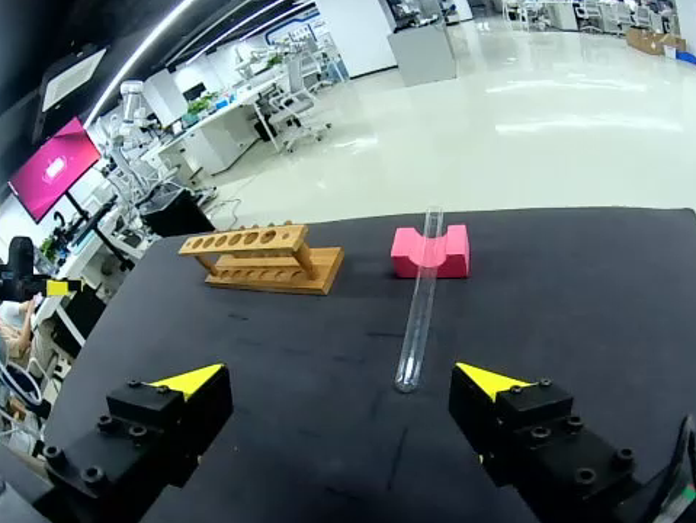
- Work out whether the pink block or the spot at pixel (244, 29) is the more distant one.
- the spot at pixel (244, 29)
